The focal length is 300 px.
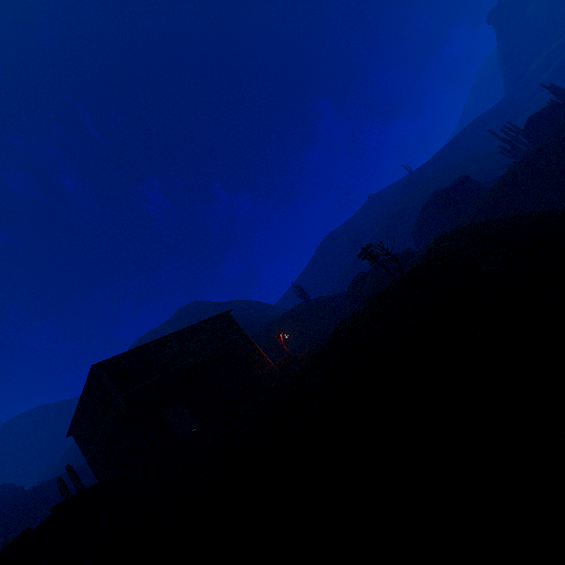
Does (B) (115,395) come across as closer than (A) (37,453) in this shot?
Yes

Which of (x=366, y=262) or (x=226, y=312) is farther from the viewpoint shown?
(x=366, y=262)

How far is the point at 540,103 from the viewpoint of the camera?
256ft

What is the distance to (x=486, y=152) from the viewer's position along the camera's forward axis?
61860 millimetres

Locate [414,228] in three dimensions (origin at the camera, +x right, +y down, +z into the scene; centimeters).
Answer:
(2141, -875, 4828)

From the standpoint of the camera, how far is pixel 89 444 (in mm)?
18281

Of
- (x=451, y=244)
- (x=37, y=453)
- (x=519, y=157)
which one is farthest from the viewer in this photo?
(x=37, y=453)

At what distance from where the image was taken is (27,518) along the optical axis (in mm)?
31443

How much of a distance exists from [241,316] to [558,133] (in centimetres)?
4988

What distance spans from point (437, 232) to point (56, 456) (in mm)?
102845

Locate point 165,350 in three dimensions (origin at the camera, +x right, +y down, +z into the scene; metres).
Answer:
(-7.24, 4.19, 18.38)

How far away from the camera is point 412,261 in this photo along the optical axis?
32.5 meters

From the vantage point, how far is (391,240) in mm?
65587

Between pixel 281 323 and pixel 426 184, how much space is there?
4879cm

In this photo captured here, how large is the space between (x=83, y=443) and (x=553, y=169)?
142ft

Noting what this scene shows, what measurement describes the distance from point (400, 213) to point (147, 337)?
62.2m

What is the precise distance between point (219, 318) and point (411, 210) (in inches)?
2190

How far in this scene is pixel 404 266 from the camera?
110 feet

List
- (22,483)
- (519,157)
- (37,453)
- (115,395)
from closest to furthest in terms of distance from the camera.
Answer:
(115,395) < (519,157) < (22,483) < (37,453)

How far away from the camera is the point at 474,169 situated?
59473 mm

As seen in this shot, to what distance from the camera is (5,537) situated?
2967cm

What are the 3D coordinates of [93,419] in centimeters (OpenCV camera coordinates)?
(-1086, 785, 1717)

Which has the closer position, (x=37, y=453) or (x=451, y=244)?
(x=451, y=244)
